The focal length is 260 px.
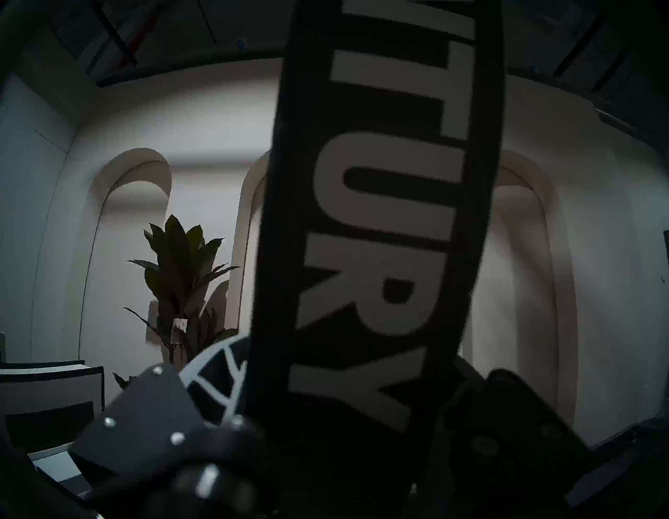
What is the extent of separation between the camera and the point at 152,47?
2.768 metres

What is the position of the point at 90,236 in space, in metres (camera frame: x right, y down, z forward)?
(-1.843, -0.186, 1.659)

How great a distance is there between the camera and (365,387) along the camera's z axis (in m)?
0.060

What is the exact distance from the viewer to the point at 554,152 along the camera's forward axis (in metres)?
1.532

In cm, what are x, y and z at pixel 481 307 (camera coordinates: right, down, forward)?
(93.9, 29.1, 151.9)

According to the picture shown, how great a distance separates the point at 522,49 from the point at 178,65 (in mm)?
4304

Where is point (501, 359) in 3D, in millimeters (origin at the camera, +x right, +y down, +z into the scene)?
(1050, 608, 1440)

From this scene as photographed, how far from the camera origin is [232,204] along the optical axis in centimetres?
151.4

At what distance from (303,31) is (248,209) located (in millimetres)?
1708

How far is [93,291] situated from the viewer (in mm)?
1616

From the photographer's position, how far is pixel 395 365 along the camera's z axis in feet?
0.197

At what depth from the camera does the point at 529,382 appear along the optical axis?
139.5 centimetres

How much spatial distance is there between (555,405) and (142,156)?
3407 mm

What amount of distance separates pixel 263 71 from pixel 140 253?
1.621m

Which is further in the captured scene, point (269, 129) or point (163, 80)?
point (163, 80)

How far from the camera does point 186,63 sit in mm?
1837

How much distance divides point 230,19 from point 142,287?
361.5 centimetres

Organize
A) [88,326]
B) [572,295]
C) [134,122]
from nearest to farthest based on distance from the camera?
[572,295], [88,326], [134,122]

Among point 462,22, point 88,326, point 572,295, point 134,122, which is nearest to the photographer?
point 462,22

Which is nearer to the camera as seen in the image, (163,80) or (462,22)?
(462,22)

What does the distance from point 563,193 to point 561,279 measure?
575 mm

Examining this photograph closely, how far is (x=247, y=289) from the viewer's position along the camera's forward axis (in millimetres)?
1600

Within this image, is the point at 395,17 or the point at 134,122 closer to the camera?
the point at 395,17
